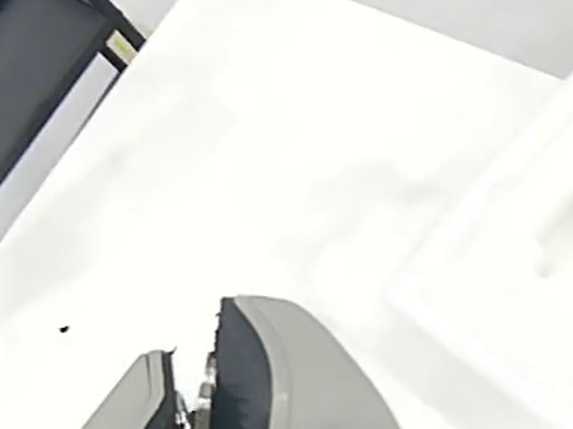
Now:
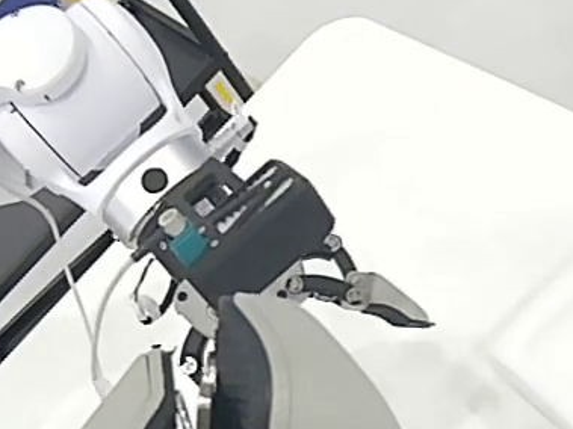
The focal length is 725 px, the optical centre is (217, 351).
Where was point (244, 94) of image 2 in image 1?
[138, 48]
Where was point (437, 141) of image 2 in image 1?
[323, 83]
